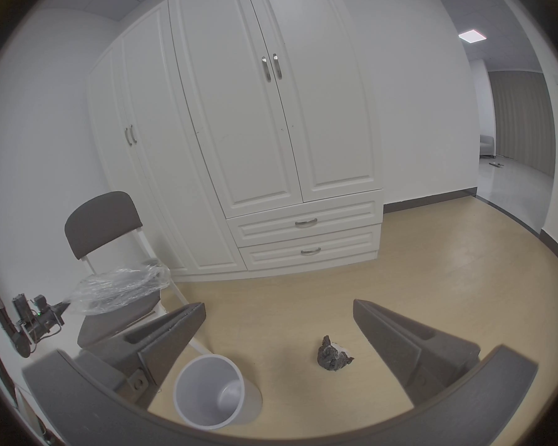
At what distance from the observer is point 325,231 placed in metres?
0.806

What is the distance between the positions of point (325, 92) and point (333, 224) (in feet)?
1.949

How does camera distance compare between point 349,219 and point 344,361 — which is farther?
point 349,219

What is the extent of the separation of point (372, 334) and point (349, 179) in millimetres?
721

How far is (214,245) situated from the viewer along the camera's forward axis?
0.900 metres

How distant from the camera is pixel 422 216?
1.127 metres

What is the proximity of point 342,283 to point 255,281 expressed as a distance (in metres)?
0.523

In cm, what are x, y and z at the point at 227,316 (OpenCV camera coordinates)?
(-27.9, 50.9, 78.5)

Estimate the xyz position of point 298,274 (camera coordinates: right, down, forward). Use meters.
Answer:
(0.121, 0.315, 0.963)

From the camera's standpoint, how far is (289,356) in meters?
0.541

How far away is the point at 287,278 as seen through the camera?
0.955m

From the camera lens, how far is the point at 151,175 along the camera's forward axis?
71.8 centimetres

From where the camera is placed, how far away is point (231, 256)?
930 millimetres

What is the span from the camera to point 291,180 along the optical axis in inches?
27.91

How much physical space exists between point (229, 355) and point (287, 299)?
1.313ft

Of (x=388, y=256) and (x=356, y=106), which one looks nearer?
(x=356, y=106)

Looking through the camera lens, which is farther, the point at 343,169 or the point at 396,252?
the point at 396,252

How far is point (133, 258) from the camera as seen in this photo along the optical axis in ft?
3.379

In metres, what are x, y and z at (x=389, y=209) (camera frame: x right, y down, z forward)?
(1.011, -0.124, 1.302)

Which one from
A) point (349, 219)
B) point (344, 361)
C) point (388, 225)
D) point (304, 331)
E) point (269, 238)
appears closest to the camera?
point (344, 361)

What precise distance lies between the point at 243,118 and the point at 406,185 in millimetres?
1415

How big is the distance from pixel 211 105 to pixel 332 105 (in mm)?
506

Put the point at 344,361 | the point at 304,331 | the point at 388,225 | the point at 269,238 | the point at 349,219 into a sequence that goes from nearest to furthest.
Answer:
the point at 344,361
the point at 304,331
the point at 349,219
the point at 269,238
the point at 388,225
